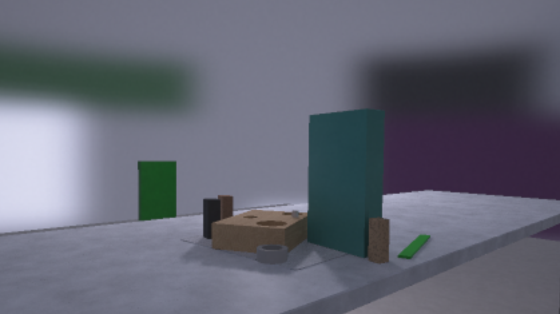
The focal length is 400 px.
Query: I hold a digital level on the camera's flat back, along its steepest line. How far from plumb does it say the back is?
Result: 0°
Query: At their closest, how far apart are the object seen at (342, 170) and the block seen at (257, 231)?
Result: 9 millimeters
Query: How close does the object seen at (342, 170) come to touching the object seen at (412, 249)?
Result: 26 millimeters
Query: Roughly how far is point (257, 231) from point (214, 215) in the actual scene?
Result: 135 millimeters
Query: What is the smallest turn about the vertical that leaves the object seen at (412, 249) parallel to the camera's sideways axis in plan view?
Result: 61°
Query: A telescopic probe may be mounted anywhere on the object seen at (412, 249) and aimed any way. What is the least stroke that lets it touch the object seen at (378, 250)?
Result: 34 millimeters
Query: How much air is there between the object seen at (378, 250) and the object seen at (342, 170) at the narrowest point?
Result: 9 millimeters
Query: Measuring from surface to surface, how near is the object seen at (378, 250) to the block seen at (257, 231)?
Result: 127 millimeters
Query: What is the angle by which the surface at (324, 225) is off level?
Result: 90°
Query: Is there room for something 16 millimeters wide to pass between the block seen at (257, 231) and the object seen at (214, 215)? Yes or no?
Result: yes
